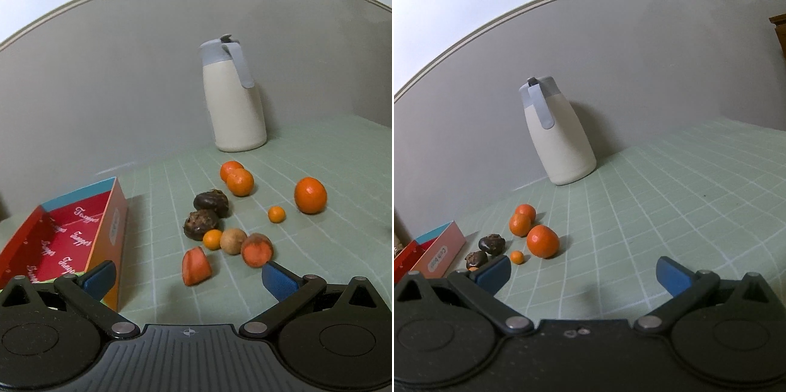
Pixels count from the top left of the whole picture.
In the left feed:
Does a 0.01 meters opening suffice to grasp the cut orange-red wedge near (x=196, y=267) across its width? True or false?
False.
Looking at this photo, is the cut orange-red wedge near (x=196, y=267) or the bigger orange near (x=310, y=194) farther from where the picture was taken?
The bigger orange.
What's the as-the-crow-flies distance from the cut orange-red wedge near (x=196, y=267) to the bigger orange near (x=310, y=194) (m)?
0.153 meters.
